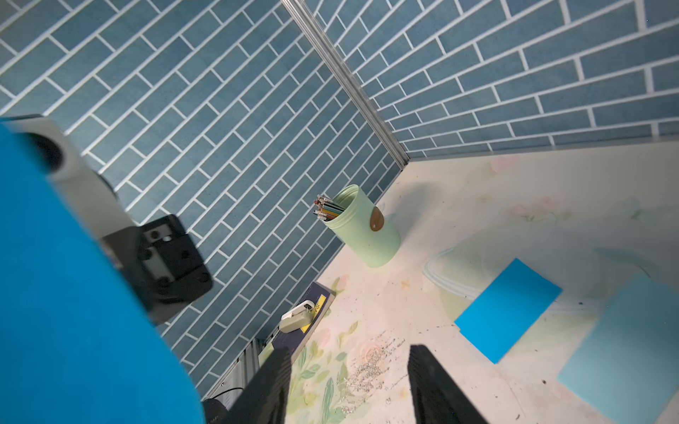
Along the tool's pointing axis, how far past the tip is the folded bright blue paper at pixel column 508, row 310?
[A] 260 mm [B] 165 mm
B
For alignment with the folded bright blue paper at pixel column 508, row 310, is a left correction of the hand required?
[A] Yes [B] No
B
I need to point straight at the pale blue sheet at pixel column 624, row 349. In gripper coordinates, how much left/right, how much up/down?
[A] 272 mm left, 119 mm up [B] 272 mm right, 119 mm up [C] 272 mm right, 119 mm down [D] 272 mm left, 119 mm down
C
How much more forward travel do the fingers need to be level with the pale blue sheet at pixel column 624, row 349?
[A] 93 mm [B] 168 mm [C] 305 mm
A
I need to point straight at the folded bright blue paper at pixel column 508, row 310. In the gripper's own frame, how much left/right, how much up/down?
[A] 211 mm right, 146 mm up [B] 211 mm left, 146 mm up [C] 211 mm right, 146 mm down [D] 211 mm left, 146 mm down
C
